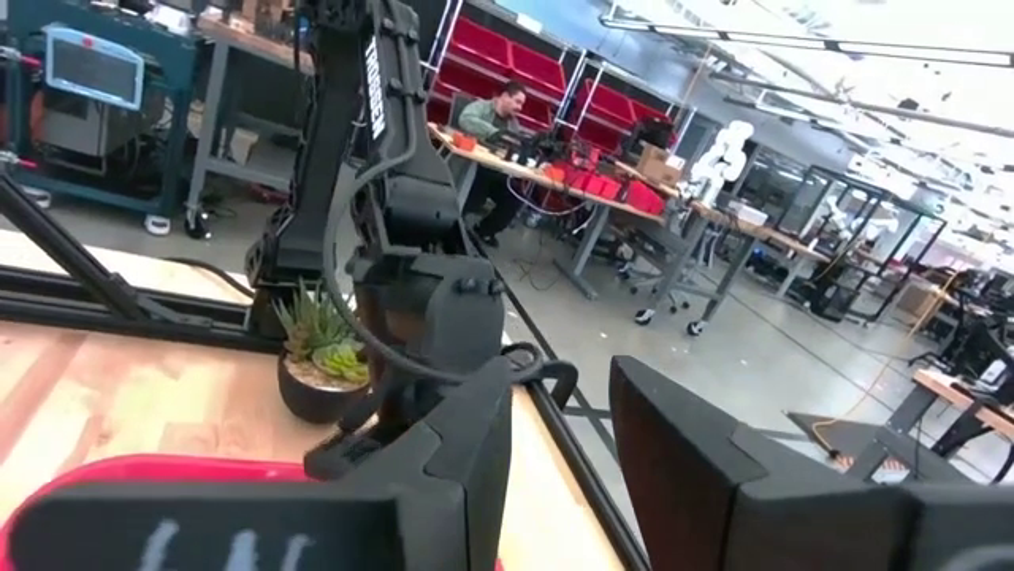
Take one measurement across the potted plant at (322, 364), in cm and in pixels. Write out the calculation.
Physical span ≈ 14.1 cm
Edge pixels: (321, 289), (324, 422)
Span in the image = √((324 − 321)² + (422 − 289)²) = 133 px
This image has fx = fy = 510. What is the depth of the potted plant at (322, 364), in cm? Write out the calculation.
Distance = focal length × physical span / span in the image = 510 × 14.1 / 133 = 54.1 cm
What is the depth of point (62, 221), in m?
2.14
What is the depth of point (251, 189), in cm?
302.3
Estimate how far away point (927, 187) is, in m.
5.20
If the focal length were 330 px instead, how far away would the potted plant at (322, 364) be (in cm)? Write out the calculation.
Distance = focal length × physical span / span in the image = 330 × 14.1 / 133 = 35.0 cm
